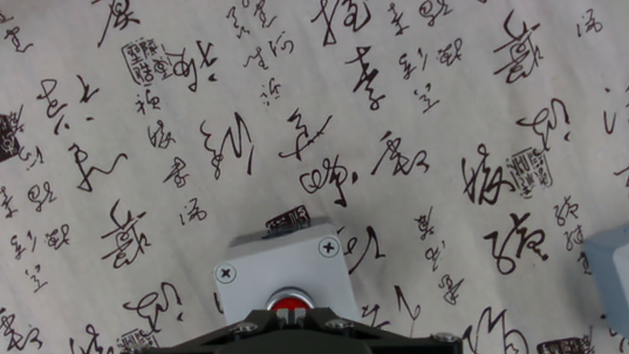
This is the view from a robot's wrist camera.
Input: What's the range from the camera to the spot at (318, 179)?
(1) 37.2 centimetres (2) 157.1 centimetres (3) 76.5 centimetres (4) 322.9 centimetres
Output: 1
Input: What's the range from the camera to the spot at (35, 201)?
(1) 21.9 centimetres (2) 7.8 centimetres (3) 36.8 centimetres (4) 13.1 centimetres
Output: 3
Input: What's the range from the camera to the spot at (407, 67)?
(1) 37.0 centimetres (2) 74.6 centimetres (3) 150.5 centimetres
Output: 1
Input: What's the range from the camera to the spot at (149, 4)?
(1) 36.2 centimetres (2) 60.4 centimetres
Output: 1
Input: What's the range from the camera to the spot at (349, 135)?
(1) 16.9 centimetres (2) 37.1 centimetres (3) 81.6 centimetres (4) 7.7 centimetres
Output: 2
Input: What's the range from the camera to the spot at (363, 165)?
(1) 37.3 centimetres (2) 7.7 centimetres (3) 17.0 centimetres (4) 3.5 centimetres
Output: 1
